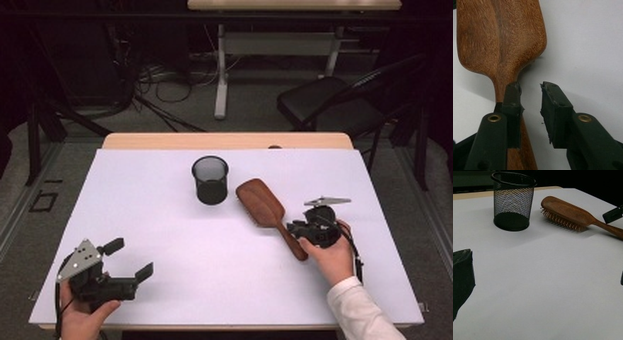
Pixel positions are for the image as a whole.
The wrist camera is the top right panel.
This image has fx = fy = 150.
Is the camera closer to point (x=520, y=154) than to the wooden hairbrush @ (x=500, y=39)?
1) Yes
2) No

1

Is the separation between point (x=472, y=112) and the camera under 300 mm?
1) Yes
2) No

1

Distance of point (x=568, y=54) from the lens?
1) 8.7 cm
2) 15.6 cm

2

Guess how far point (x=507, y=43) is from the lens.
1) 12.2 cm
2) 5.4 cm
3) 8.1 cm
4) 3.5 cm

1

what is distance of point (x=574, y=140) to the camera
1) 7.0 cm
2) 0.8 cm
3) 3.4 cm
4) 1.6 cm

1

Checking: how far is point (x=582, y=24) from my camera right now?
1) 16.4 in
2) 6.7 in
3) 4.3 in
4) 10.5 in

2

